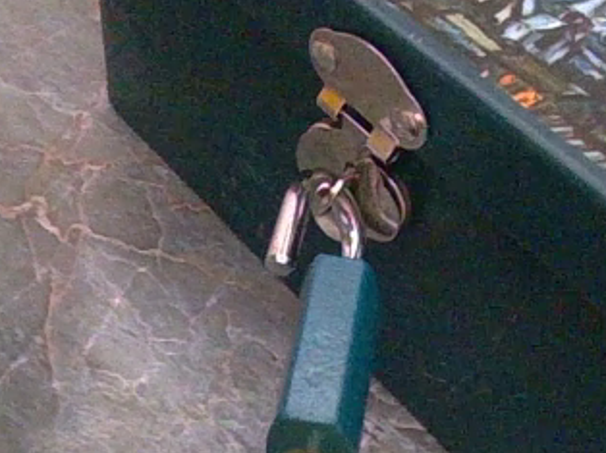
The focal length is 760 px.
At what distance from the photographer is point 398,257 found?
0.122 metres

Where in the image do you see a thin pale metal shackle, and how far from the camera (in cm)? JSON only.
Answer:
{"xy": [288, 230], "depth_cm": 10.6}

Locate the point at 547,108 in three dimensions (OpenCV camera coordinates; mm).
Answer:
(29, -14, 90)

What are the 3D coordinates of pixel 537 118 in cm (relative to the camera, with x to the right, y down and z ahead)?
(2.7, -1.2, 8.9)

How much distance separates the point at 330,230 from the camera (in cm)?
11.8

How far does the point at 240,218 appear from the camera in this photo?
160 millimetres

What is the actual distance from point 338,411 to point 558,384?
1.57 inches

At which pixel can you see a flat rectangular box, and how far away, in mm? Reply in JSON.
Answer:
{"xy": [601, 322], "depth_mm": 95}

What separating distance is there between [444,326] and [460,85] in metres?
0.045

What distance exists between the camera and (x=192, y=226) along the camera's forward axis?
0.548 feet

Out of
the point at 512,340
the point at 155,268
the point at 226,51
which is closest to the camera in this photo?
the point at 512,340

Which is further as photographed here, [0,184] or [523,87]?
[0,184]

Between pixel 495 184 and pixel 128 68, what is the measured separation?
3.90 inches

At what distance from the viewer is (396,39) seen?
0.317 ft

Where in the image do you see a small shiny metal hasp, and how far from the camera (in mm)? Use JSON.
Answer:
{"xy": [367, 91], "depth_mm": 103}

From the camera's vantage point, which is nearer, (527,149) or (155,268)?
(527,149)

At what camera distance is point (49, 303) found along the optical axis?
0.494ft

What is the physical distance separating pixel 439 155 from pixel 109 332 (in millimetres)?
80

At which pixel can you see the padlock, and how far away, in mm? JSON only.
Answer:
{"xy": [325, 363], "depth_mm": 88}

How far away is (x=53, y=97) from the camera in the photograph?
0.186 metres

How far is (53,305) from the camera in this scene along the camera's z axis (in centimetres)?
15.0
